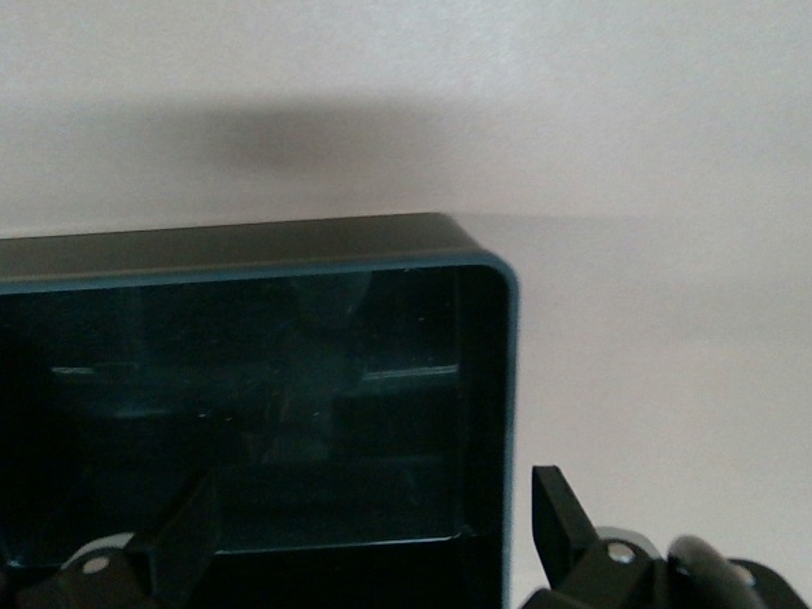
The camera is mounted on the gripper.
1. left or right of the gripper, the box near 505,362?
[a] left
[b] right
b
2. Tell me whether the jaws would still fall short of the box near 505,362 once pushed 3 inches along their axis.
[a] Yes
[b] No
b
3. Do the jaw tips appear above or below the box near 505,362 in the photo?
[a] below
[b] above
a
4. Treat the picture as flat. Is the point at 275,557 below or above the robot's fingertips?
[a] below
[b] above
a
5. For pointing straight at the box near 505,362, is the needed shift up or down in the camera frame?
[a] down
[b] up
b
